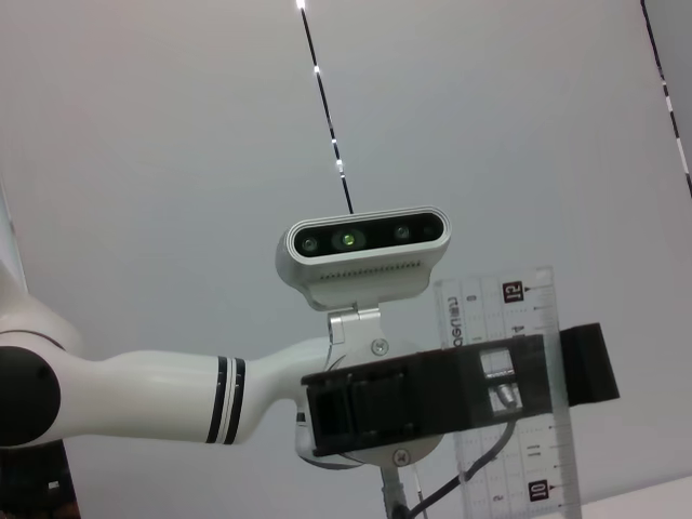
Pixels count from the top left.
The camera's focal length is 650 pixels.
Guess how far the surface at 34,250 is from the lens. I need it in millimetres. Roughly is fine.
775 mm
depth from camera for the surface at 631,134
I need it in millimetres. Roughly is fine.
793 mm
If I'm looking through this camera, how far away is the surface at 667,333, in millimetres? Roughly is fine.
791 mm
